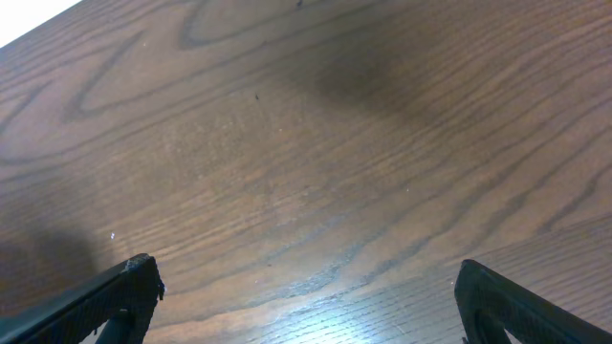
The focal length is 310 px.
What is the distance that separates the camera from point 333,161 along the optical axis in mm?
246

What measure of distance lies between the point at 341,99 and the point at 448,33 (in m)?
0.094

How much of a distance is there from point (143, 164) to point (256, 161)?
0.108 m

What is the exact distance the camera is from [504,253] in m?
0.217

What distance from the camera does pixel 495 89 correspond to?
0.737ft

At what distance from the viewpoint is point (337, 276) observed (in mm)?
239

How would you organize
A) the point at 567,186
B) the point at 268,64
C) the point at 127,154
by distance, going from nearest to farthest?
1. the point at 567,186
2. the point at 268,64
3. the point at 127,154

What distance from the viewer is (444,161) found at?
0.229 meters

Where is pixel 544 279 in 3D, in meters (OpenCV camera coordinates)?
(0.166, 0.075, 0.211)

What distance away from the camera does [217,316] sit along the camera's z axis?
257 mm

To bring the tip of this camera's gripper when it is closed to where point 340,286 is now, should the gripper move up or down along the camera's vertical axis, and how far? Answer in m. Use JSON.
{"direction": "down", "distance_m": 0.054}

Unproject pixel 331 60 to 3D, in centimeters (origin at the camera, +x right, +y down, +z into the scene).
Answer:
(2.3, -8.9, 25.2)

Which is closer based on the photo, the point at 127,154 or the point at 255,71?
the point at 255,71

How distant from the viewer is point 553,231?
21.2cm

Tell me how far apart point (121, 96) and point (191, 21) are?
0.096 metres

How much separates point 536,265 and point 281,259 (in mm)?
183

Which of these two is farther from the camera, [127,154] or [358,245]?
[127,154]

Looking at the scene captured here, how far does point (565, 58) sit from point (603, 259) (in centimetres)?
13.9

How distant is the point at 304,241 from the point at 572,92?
22.0 cm

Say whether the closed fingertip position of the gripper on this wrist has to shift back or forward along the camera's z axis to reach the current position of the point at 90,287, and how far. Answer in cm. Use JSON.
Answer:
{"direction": "back", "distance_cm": 2.1}

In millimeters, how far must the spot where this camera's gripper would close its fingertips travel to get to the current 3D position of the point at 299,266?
157

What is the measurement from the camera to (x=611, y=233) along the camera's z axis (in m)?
0.205

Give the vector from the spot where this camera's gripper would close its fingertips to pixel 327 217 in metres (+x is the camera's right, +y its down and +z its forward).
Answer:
(0.019, 0.002, 0.149)

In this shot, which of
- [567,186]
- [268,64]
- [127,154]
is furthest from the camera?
[127,154]

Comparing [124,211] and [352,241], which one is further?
[124,211]

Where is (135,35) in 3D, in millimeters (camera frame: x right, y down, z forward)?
(-159, -128, 292)

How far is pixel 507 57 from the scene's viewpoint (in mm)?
225
